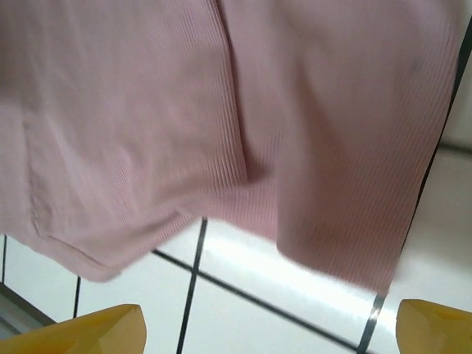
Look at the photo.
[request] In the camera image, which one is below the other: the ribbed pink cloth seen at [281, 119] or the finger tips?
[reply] the finger tips
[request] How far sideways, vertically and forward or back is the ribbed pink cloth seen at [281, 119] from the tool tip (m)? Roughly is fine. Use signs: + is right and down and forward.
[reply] +0.01, -0.04, +0.09
